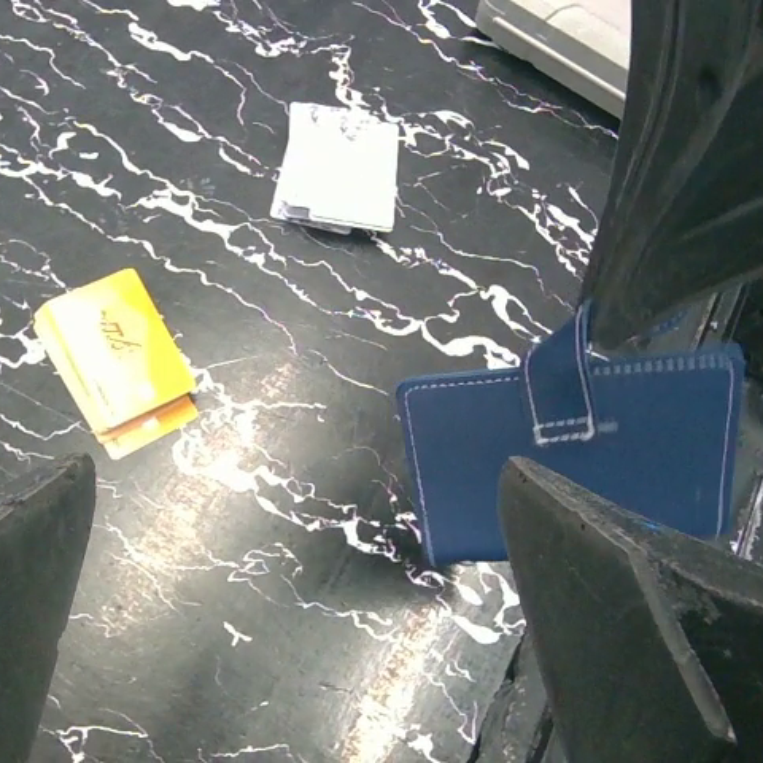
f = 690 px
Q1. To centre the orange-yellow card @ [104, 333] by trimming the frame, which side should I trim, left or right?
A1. right

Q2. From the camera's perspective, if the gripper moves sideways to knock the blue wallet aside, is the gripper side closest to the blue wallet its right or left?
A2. right

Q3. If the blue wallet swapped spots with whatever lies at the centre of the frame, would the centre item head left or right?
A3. right

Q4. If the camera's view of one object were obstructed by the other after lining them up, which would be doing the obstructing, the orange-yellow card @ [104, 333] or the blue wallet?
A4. the blue wallet

